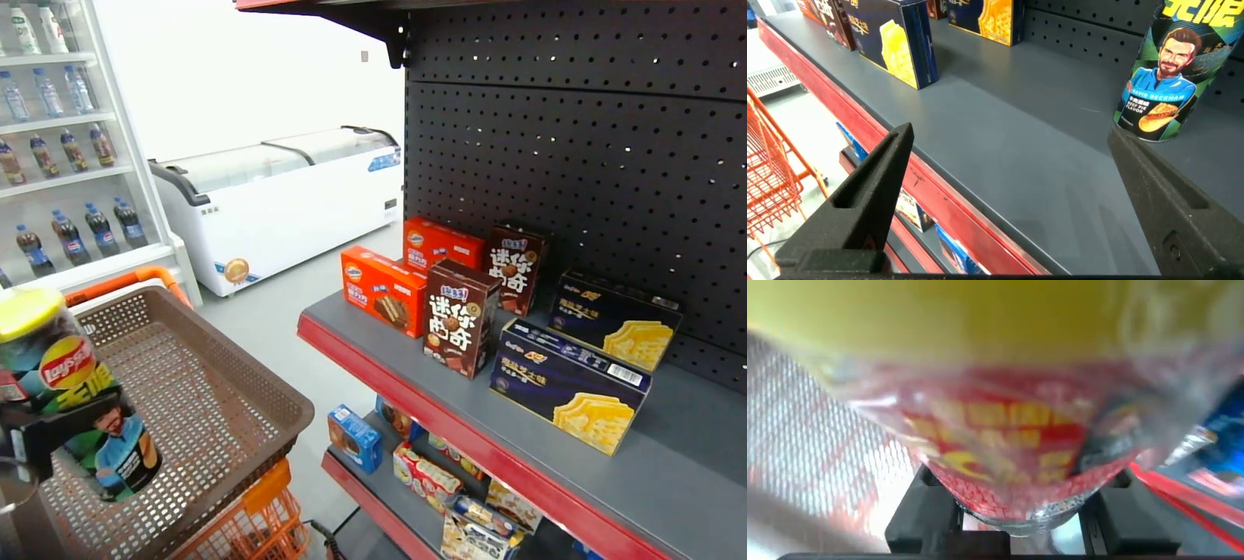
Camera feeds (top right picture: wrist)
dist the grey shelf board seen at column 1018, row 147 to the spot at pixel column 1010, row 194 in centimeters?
6.0
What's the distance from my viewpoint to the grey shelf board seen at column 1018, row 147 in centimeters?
28.3
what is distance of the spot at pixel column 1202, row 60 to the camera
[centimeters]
23.4
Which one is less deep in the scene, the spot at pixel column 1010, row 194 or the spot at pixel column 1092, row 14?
spot at pixel column 1010, row 194
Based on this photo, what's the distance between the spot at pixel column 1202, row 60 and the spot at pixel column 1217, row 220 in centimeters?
22.4
